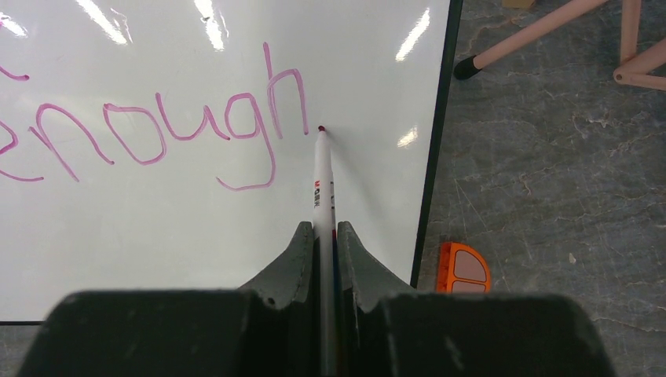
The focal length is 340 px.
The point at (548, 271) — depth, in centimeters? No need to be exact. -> 33 centimeters.
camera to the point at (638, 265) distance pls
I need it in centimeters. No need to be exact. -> 33 centimeters.
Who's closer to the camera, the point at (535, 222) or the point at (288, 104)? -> The point at (288, 104).
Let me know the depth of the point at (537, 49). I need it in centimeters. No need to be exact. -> 37 centimeters.
